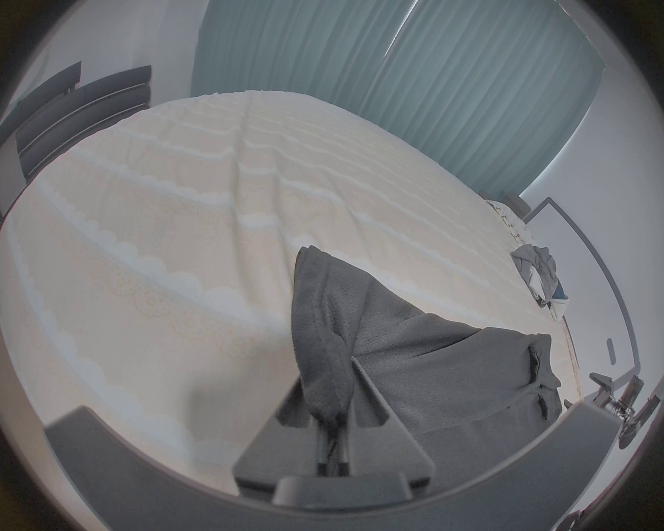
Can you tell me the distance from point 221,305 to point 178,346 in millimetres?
32

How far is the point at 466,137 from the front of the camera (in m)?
1.02

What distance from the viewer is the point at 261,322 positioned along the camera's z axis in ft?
0.32

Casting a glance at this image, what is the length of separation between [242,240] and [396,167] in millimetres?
425

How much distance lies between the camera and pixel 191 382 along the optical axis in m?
0.06

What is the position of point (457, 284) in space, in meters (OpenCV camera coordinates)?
(0.172, 0.025, 0.211)

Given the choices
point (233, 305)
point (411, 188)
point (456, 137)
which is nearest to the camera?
point (233, 305)

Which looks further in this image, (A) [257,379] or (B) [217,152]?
(B) [217,152]

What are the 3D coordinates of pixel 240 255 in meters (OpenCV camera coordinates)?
(-0.062, -0.007, 0.115)

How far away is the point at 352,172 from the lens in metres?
0.27

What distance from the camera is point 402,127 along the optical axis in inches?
44.28

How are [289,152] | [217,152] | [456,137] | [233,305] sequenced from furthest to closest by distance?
[456,137]
[289,152]
[217,152]
[233,305]

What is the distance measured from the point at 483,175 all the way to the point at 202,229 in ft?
6.45

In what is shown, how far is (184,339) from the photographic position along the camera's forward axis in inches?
2.89

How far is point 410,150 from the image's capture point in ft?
2.55

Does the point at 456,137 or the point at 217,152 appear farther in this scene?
the point at 456,137

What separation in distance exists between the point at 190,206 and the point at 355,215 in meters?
0.17

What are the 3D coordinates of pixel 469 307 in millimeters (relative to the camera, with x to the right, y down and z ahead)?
(181, 55, 194)

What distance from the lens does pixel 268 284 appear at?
11.3 cm

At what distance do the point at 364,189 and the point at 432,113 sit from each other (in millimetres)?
1453

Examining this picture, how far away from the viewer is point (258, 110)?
1.079ft

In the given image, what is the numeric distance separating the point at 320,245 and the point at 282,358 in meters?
0.09

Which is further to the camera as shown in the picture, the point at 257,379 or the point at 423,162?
the point at 423,162
